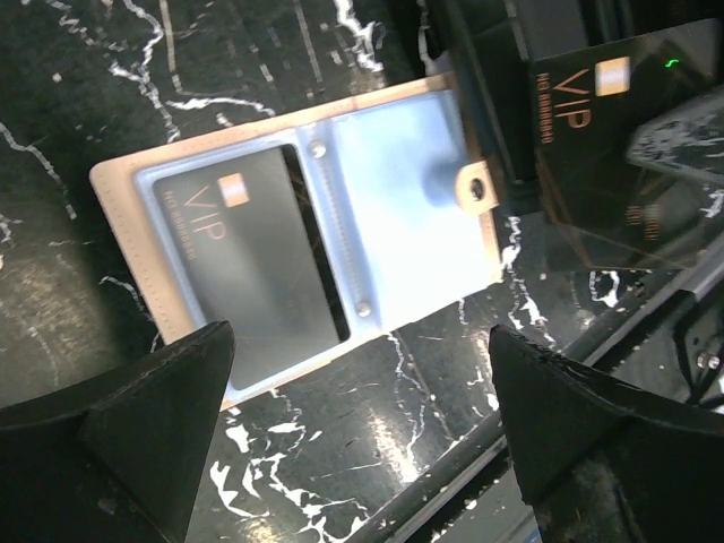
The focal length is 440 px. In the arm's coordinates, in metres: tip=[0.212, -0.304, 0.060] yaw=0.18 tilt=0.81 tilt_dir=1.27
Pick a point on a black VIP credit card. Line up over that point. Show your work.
Black VIP credit card: pixel (240, 215)
Where the gripper would land: (317, 307)
Error right in the image ≈ -0.030 m
Error up in the image ≈ 0.038 m
Image right, in the arm's axes = (cos(yaw), sin(yaw)) = (cos(0.18), sin(0.18)) = (0.984, 0.179)
Image up, in the arm's axes = (-sin(yaw), cos(yaw)) = (-0.179, 0.984)
Move = error right * image right + error up * image up = -0.030 * (0.984, 0.179) + 0.038 * (-0.179, 0.984) = (-0.036, 0.032) m
New position = tip + move = (0.212, -0.304) + (-0.036, 0.032) = (0.176, -0.272) m
Distance to move = sqrt((-0.036)^2 + 0.032^2) = 0.048 m
Lined up to begin with (within 0.02 m)? 0.048 >= 0.02, so no
